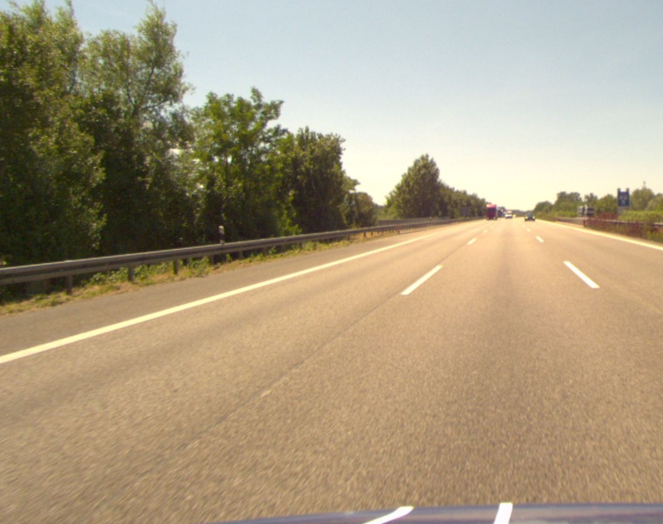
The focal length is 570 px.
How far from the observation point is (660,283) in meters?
10.7

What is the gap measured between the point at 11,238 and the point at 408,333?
12.7 meters

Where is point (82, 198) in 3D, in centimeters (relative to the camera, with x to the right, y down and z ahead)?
(-669, -192, 1935)

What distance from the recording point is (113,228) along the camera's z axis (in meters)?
23.7

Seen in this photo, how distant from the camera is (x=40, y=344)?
388 inches

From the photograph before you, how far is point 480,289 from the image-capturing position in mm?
12019

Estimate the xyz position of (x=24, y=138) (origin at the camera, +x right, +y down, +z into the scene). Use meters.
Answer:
(-7.08, -3.13, 16.87)

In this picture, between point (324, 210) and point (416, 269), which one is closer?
point (416, 269)

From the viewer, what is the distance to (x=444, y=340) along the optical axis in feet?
24.4

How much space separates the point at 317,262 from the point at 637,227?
17052 mm

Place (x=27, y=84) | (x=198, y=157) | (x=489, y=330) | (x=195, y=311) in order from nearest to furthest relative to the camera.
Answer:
(x=489, y=330), (x=195, y=311), (x=27, y=84), (x=198, y=157)

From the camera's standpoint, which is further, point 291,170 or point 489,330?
point 291,170

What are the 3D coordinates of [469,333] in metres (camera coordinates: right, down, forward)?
(1.92, 1.01, 7.73)

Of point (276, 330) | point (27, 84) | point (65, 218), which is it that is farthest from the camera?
point (65, 218)

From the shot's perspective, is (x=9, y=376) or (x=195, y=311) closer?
(x=9, y=376)

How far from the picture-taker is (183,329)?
10083 millimetres

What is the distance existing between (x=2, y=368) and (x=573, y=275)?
1070 cm

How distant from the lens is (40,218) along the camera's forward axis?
17738 mm

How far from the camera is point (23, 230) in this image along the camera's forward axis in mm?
17542

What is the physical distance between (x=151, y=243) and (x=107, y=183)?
342 centimetres

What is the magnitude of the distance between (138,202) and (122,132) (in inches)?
107

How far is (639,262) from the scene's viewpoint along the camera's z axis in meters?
15.0

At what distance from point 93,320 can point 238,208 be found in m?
18.3
